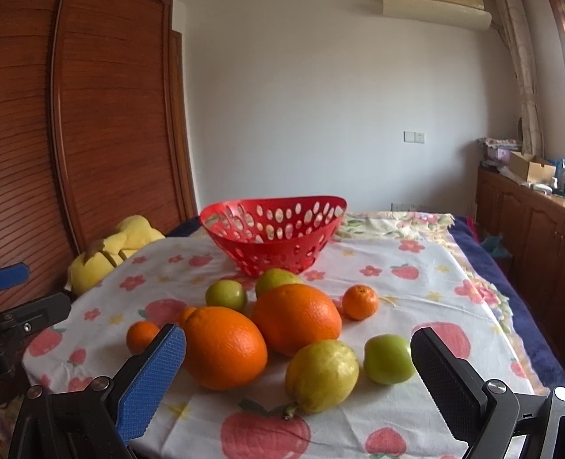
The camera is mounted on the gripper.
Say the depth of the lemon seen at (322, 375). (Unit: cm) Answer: 18.7 centimetres from the camera.
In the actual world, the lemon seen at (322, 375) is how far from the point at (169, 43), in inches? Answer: 62.8 inches or so.
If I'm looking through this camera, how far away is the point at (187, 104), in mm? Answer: Approximately 2221 millimetres.
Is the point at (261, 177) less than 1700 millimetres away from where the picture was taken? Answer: No.
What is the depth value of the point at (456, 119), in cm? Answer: Around 170.0 centimetres.
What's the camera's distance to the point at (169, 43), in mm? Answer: The depth is 1120 millimetres.
